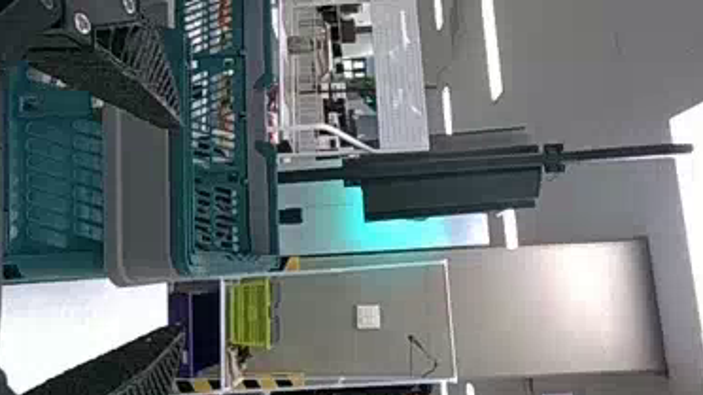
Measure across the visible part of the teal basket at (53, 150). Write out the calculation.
Actual size ~ 14.5 cm
Opposite edges: (53, 85), (53, 278)
Size in the image = 278 - 85 = 193 px
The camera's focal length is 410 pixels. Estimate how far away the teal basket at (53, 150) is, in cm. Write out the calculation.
Depth = focal length * actual size / size in the image = 410 * 14.5 / 193 = 30.8 cm
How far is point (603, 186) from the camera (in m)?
2.587
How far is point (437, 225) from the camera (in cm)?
233.3
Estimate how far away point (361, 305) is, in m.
2.273
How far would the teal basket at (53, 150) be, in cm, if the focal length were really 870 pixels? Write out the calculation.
Depth = focal length * actual size / size in the image = 870 * 14.5 / 193 = 65.4 cm
